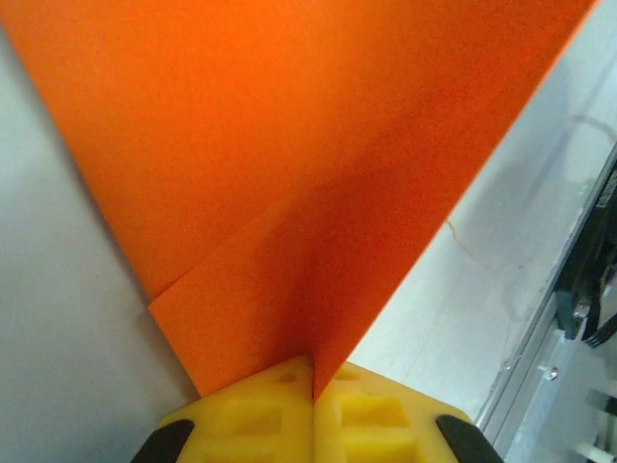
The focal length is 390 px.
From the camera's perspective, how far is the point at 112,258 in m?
0.060

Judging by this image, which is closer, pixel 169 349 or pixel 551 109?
pixel 169 349

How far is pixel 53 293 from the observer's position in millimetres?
56

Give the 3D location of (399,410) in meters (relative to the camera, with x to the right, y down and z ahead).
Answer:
(0.016, 0.031, 0.067)

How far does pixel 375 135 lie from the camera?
86mm

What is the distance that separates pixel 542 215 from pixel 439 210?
0.528 feet

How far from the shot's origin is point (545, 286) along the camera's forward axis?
23.9 centimetres

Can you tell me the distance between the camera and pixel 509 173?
0.162 meters

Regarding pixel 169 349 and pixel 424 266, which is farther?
pixel 424 266

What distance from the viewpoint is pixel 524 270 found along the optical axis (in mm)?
202

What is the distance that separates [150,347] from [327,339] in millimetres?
34

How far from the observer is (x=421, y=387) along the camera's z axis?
5.76 inches

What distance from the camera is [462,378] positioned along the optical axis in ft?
0.570

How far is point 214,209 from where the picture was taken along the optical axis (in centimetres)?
7.0

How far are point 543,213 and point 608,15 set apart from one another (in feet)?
0.381

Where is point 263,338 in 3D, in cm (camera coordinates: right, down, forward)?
(-0.9, 2.2, 8.0)

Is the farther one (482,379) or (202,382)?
(482,379)

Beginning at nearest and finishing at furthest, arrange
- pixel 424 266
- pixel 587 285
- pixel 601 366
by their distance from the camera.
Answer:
pixel 424 266, pixel 587 285, pixel 601 366

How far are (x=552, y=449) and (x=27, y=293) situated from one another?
1.545ft

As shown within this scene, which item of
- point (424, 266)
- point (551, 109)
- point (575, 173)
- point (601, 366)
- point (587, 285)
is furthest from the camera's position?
point (601, 366)

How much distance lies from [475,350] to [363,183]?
5.21 inches

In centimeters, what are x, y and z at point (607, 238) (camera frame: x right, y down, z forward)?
(22.7, 0.5, 29.3)

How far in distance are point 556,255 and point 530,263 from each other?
2.00 inches
